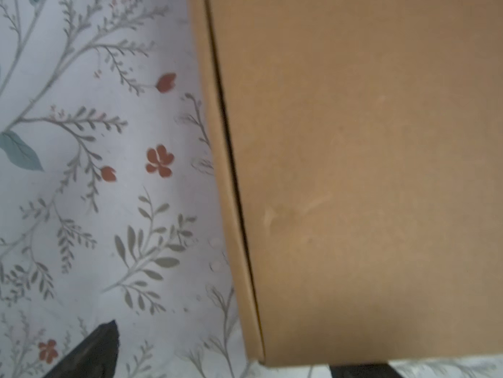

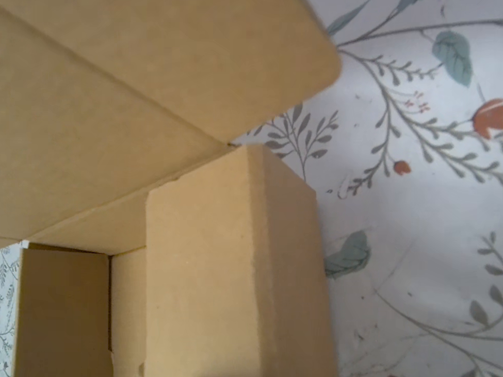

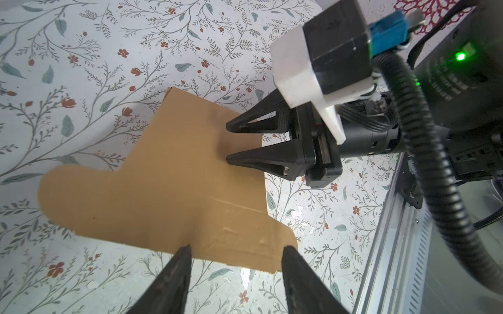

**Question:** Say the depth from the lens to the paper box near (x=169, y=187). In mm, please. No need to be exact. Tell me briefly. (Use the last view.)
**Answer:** The paper box near (x=169, y=187) sits about 146 mm away.

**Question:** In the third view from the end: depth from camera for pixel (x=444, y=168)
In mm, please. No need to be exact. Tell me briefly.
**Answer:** The camera is 73 mm from pixel (x=444, y=168).

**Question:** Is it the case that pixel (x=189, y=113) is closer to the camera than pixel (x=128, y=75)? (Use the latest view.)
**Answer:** Yep.

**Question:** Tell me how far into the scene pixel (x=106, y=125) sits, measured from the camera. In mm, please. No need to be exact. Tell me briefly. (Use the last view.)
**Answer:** The depth is 253 mm.

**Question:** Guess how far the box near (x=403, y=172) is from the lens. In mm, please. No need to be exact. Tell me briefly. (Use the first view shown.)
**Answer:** Roughly 72 mm from the viewpoint.

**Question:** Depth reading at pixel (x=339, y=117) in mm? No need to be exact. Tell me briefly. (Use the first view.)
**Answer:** I'd estimate 73 mm.

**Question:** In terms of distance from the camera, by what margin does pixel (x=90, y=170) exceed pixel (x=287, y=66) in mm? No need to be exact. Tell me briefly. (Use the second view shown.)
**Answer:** 31 mm.

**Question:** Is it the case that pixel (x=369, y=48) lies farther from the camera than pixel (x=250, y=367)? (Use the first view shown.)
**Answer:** Nope.

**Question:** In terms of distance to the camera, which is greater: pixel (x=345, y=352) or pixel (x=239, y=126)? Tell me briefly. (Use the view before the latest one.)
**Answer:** Pixel (x=345, y=352) is further away.

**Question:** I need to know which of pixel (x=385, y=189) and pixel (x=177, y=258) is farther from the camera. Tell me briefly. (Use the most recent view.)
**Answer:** Pixel (x=385, y=189) sits farther back.

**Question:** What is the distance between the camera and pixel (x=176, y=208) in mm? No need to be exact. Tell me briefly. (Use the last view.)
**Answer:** Around 137 mm.

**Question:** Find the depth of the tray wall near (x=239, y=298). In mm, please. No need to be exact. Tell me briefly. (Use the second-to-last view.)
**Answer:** Close to 88 mm.

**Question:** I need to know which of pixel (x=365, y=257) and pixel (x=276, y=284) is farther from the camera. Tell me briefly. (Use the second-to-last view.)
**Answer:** Looks like pixel (x=365, y=257).

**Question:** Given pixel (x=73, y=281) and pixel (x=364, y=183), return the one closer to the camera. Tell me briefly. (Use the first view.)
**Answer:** The closer one is pixel (x=364, y=183).

